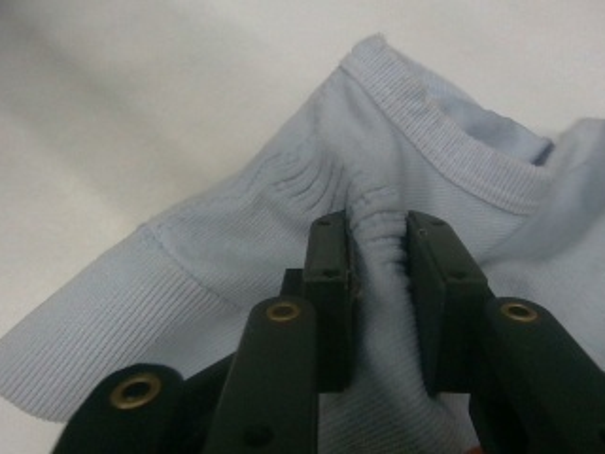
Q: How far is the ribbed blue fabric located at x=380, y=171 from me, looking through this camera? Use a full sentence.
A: The ribbed blue fabric located at x=380, y=171 has a depth from the camera of 15.7 centimetres.
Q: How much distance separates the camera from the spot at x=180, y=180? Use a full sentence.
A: From where the picture was taken, the spot at x=180, y=180 is about 20.5 centimetres away.
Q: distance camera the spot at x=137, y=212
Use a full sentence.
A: The spot at x=137, y=212 appears at a camera distance of 19.7 centimetres.
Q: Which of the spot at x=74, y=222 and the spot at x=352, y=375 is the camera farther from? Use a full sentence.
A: Comparing how far the spot at x=74, y=222 and the spot at x=352, y=375 are from the camera, the farther is the spot at x=74, y=222.
